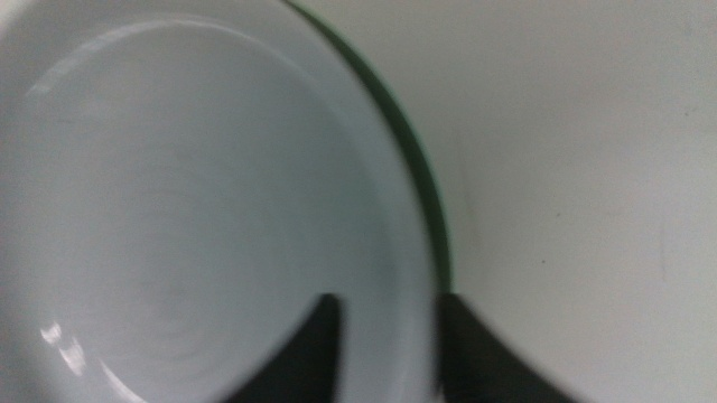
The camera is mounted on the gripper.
Is the pale grey matte bowl located at x=57, y=336 less than 20 centimetres from where the fingers end? True or false?
True
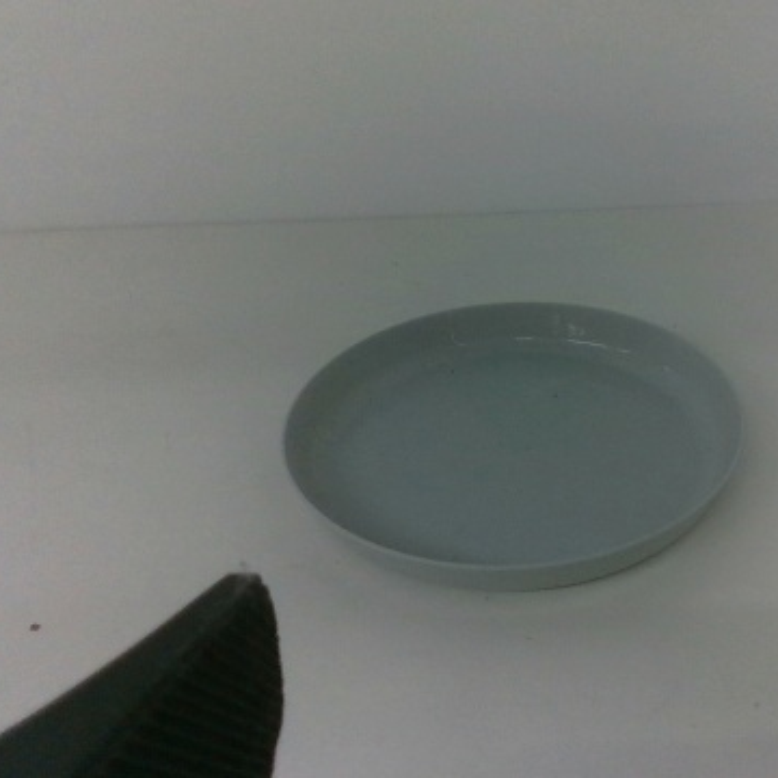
Is the grey bowl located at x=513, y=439 less than 50 centimetres from where the fingers end? True or false?
True
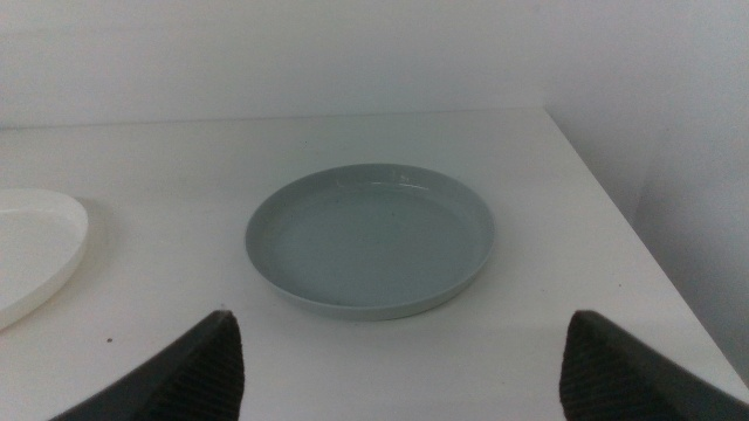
Is the grey bowl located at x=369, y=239 less than 20 centimetres from where the fingers end? True or false?
False
